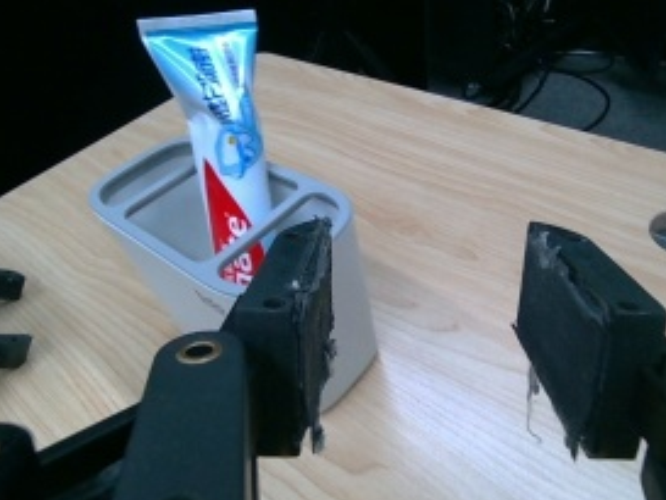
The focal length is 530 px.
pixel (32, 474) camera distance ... 6.1 centimeters
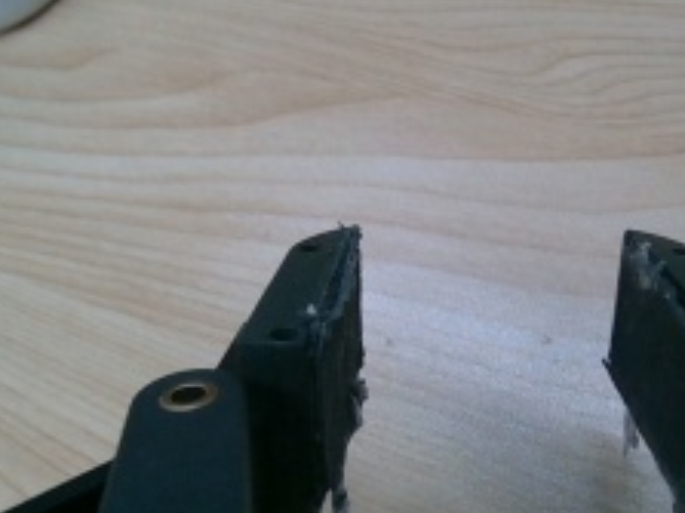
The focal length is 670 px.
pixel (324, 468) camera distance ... 7.9 centimeters
